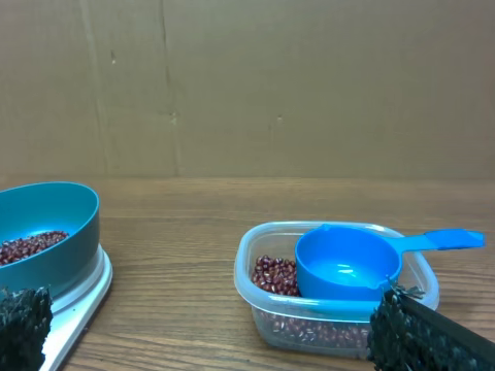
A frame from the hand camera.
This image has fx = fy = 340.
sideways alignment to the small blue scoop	right by 5.1 inches
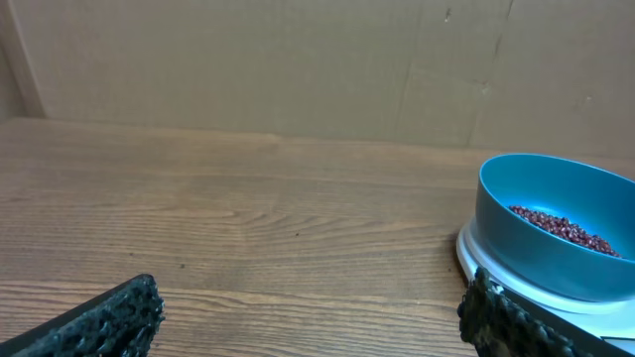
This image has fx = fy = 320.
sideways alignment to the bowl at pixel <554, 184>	right by 10.4 inches
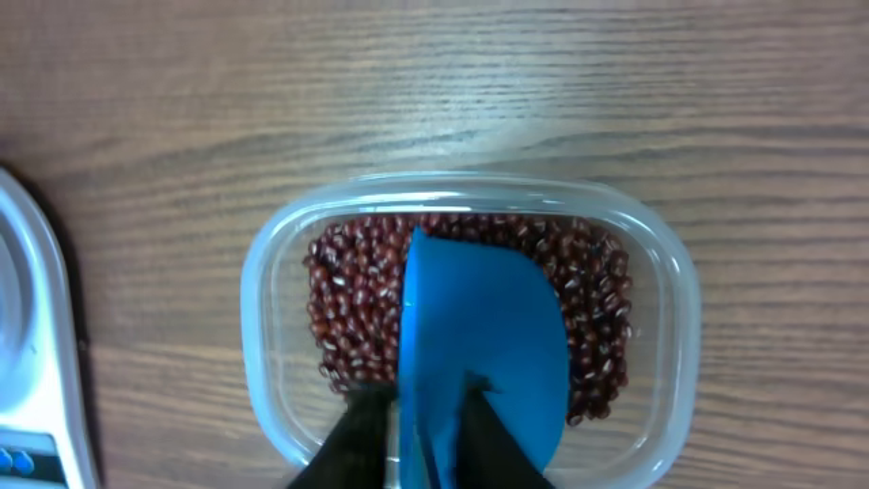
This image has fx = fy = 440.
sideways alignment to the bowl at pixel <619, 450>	right by 3.8 inches
